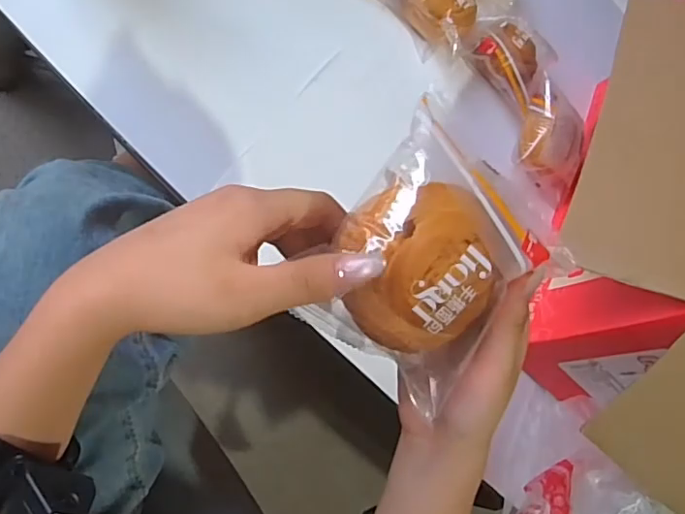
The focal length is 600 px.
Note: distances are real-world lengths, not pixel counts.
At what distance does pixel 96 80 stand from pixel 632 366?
0.519 m

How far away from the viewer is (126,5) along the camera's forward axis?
438 mm

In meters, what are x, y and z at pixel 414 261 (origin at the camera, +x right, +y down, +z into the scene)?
(0.030, 0.002, 0.251)

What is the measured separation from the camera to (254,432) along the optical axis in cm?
90.8

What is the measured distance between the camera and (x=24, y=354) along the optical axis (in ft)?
0.758

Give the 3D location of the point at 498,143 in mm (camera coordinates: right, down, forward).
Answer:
(167, -116, 611)

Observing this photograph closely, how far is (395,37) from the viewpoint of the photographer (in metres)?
0.575

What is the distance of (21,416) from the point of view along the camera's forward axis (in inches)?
9.14

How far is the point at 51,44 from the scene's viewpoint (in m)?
0.401

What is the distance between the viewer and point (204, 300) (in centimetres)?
23.2

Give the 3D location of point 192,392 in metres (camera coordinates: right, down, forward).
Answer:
(-0.227, 0.215, 0.890)

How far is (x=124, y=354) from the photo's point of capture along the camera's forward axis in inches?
12.01

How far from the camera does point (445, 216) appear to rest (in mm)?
252

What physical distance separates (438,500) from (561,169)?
0.413 metres
